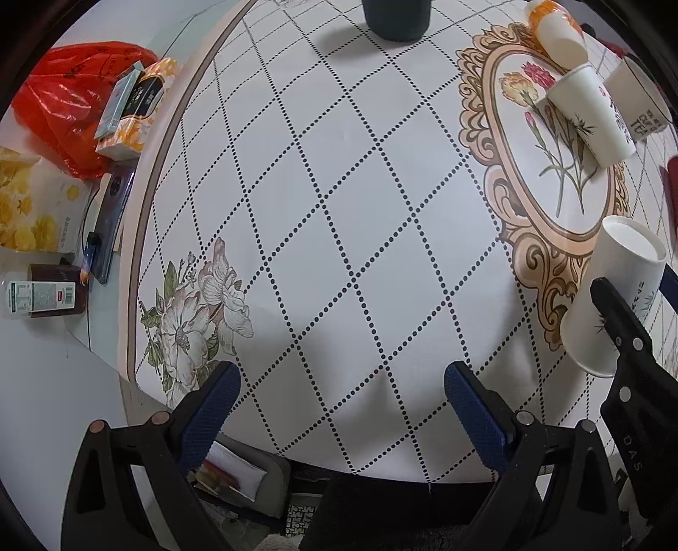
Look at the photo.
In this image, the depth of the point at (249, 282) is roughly 19.6 cm.
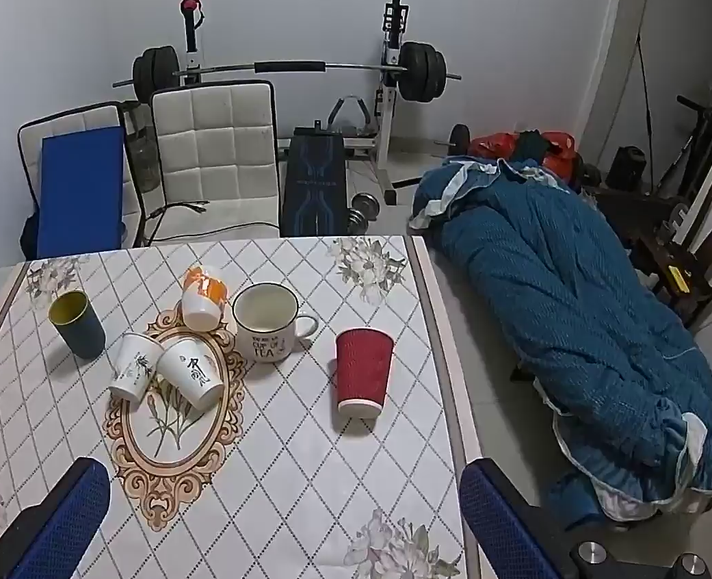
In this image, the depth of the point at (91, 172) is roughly 109.4 cm.
